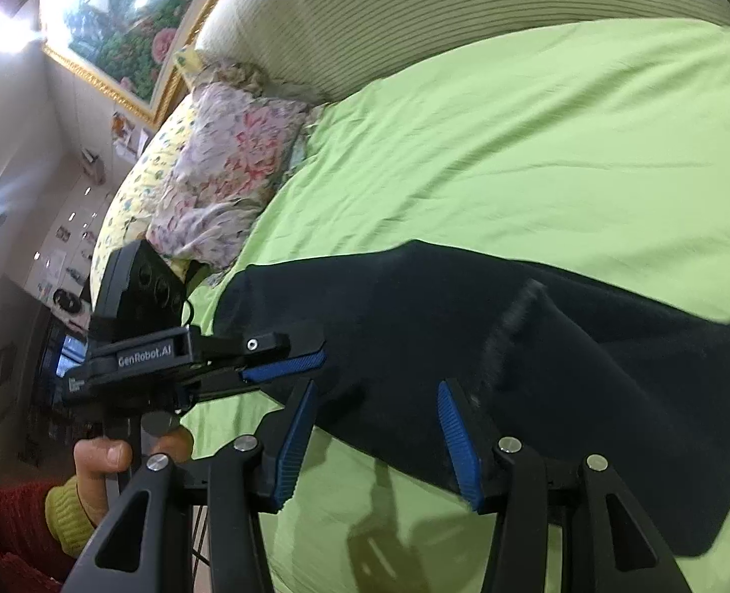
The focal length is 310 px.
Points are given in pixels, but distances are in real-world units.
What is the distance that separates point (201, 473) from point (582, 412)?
6.55 inches

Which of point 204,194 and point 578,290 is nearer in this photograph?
point 578,290

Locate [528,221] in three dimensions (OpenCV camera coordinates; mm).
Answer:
(118, -55, 199)

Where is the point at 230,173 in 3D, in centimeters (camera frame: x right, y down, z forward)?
(-24.6, -22.3, 49.6)

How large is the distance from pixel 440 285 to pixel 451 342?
0.039 metres

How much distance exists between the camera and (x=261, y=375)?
0.584ft

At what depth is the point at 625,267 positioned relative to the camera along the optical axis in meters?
0.145

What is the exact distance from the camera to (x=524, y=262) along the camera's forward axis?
0.184 m

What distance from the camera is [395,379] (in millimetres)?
203

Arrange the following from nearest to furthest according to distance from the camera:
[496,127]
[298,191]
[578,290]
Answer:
[578,290] < [496,127] < [298,191]

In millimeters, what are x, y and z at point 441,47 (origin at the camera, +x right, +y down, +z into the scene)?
(111, -380, 349)

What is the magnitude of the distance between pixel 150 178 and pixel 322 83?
0.415 m

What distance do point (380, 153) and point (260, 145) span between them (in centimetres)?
29.0

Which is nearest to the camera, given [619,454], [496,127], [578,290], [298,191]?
[619,454]

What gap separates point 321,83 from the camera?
1.572ft

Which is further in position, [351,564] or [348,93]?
[348,93]

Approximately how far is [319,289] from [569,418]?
0.222m

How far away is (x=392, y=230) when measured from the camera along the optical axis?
0.274 meters

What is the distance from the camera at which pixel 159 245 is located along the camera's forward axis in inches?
19.55

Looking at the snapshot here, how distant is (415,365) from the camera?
199 millimetres

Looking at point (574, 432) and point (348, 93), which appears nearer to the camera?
point (574, 432)

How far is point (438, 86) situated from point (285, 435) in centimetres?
40.3

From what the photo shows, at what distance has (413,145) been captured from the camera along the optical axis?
0.305 metres
